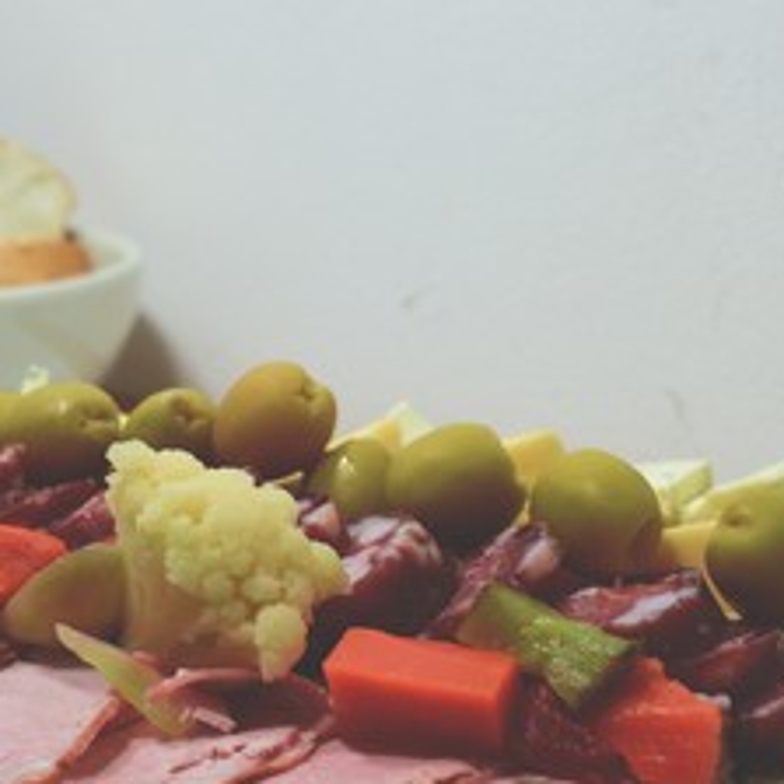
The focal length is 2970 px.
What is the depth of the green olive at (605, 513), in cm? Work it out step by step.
Endpoints: (530, 513), (662, 513)
Actual size: about 2.6 cm
Size in pixels = 662 - 530 = 132 px
Distance = focal length * actual size / size in pixels = 2970 * 2.6 / 132 = 58.5 cm
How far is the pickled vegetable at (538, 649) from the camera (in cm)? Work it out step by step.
Endpoints: (474, 599), (612, 682)
Actual size: about 3.1 cm
Size in pixels = sqrt((612 - 474)^2 + (682 - 599)^2) = 161 px
Distance = focal length * actual size / size in pixels = 2970 * 3.1 / 161 = 57.2 cm
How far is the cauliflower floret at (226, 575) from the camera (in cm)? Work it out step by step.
Endpoints: (123, 566), (344, 566)
Actual size: about 4.3 cm
Size in pixels = 344 - 123 = 221 px
Distance = focal length * actual size / size in pixels = 2970 * 4.3 / 221 = 57.8 cm
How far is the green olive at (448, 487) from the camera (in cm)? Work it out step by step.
Endpoints: (392, 507), (502, 442)
Actual size: about 2.6 cm
Size in pixels = sqrt((502 - 392)^2 + (507 - 442)^2) = 128 px
Distance = focal length * actual size / size in pixels = 2970 * 2.6 / 128 = 60.3 cm
